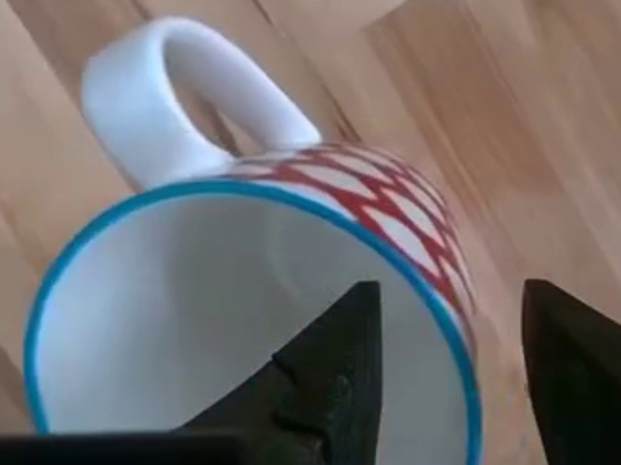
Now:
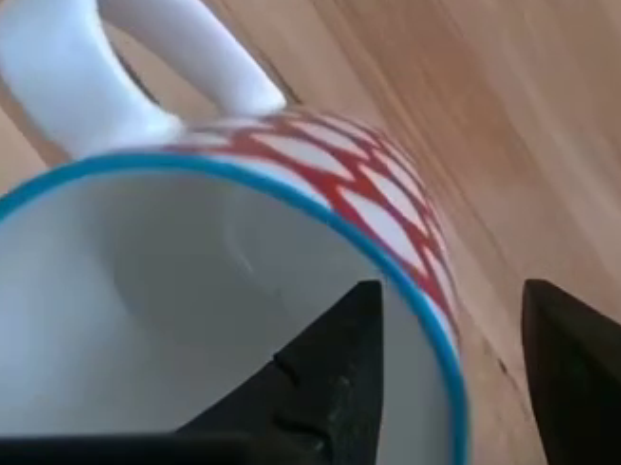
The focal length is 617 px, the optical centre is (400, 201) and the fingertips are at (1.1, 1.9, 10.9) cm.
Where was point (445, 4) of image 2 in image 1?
[491, 48]
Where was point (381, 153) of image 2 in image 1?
[404, 178]
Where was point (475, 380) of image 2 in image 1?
[500, 397]
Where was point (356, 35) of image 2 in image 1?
[408, 71]
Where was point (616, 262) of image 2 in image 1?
out of view
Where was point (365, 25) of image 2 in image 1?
[417, 63]
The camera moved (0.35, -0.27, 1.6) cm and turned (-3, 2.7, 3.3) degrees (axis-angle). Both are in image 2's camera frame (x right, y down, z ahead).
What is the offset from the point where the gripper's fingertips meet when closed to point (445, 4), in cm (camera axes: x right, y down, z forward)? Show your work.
In image 1: (491, 48)
Lens distortion: small
Corrected for the turn = (491, 48) rotated by (3, -2.7, -3.3) degrees = (453, 10)
Parallax in x = 453 − 445 = 8 px, too small to triangulate
Estimated depth ≈ 17.1 cm
Right of the camera = (x − centre x) × depth ÷ focal length = (445 − 400) × 17.1 ÷ 617 = 1.2 cm
Down from the camera = (y − centre y) × depth ÷ focal length = (4 − 201) × 17.1 ÷ 617 = -5.5 cm
Offset = (right, down, depth) − fingertips = (1.2, -5.5, 17.1) − (1.1, 1.9, 10.9) = (0.1, -7.4, 6.2) cm
Is that point where the fingertips would close? no
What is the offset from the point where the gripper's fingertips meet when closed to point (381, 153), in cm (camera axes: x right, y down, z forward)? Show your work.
In image 1: (404, 178)
Lens distortion: small
Corrected for the turn = (404, 178) rotated by (3, -2.7, -3.3) degrees = (373, 146)
Parallax in x = 373 − 381 = -8 px, too small to triangulate
Estimated depth ≈ 14.8 cm
Right of the camera = (x − centre x) × depth ÷ focal length = (381 − 400) × 14.8 ÷ 617 = -0.5 cm
Down from the camera = (y − centre y) × depth ÷ focal length = (153 − 201) × 14.8 ÷ 617 = -1.2 cm
Offset = (right, down, depth) − fingertips = (-0.5, -1.2, 14.8) − (1.1, 1.9, 10.9) = (-1.6, -3.1, 3.9) cm
Is that point where the fingertips would close? no
